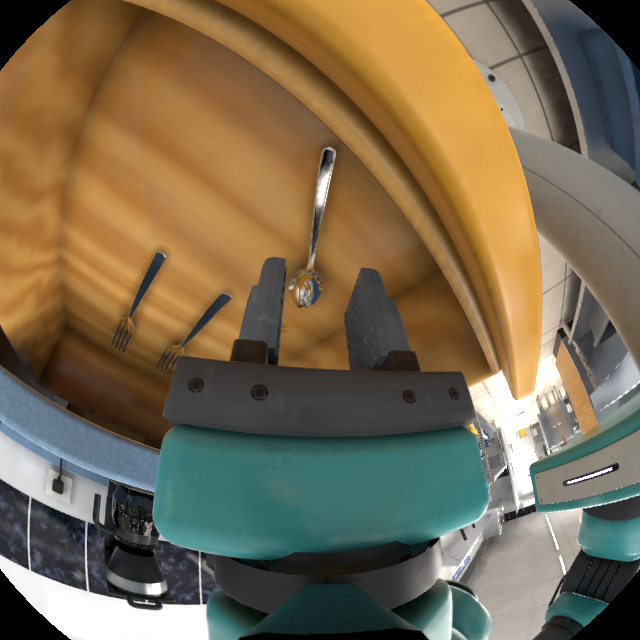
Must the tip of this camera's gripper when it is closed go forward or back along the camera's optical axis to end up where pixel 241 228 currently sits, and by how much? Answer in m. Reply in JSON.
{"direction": "forward", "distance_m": 0.039}

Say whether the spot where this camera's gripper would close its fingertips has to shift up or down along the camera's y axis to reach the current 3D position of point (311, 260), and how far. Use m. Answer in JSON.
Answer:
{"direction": "up", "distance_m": 0.029}

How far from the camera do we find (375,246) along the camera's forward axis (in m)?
0.186

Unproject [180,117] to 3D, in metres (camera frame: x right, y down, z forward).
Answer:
(-0.089, -0.129, 0.099)

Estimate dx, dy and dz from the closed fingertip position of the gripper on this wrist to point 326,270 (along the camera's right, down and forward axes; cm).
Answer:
(0.6, -2.6, 7.4)

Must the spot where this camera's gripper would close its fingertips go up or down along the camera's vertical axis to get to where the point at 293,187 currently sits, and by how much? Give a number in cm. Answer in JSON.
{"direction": "up", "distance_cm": 7.4}

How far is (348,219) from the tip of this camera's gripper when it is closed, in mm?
72

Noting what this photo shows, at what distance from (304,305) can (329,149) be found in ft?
0.447

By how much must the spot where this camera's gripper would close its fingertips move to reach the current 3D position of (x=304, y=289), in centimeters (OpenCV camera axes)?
(-1.3, -1.1, 8.6)

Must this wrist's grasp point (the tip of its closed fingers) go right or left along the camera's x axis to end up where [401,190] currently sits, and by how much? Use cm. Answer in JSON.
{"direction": "right", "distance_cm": 2.0}

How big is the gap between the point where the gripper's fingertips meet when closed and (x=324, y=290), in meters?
0.092

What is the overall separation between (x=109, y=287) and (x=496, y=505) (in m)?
5.510

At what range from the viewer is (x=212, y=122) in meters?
0.107

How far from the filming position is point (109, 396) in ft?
0.889

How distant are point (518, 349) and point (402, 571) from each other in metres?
0.081

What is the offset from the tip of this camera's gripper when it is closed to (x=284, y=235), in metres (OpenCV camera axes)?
(-0.026, -0.048, 0.047)

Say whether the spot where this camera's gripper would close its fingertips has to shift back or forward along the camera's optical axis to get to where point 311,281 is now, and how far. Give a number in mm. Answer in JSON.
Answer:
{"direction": "forward", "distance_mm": 80}

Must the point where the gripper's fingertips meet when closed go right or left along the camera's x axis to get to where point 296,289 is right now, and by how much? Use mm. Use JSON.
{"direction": "left", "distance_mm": 20}

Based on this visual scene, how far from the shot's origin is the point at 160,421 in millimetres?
322

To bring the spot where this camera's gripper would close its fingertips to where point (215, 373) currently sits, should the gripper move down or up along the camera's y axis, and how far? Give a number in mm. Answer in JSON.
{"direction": "down", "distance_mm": 31}
